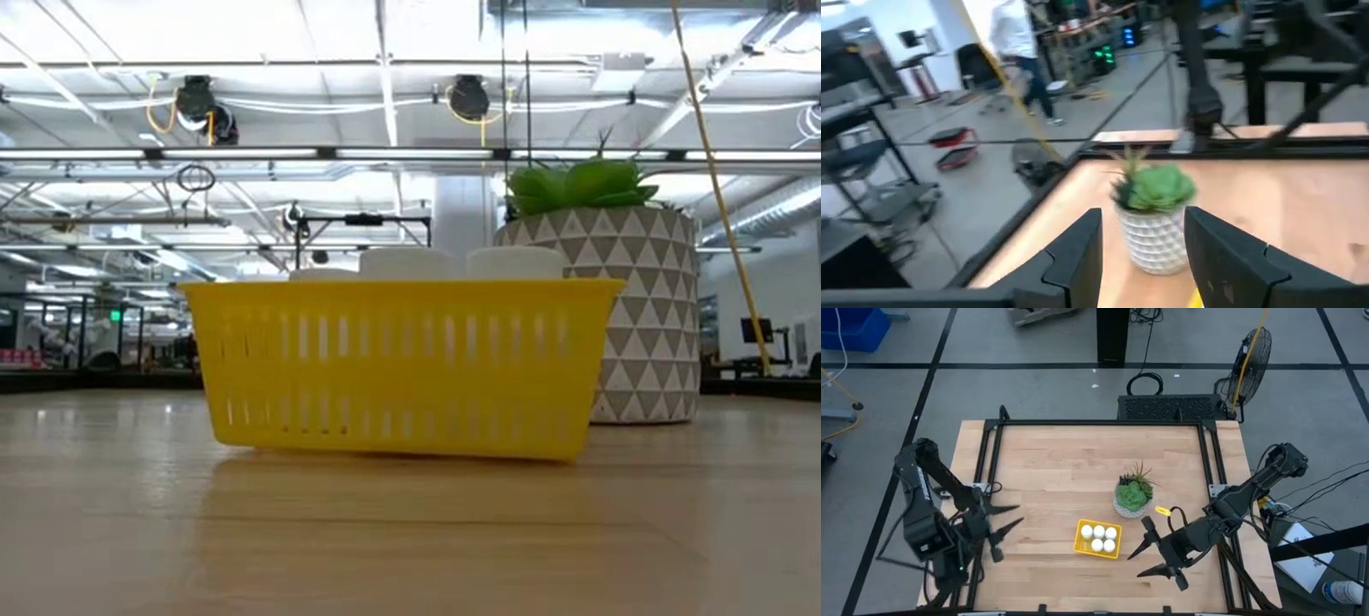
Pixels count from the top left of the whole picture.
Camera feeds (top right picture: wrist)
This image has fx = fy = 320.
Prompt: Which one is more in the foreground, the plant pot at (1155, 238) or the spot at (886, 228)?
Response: the plant pot at (1155, 238)

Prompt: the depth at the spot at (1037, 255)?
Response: 7.2 cm

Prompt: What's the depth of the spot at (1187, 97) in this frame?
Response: 74.0 cm

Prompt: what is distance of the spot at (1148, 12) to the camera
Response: 541.1 cm

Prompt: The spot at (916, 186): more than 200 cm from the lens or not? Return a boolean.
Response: true

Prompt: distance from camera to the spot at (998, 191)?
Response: 263.8 cm

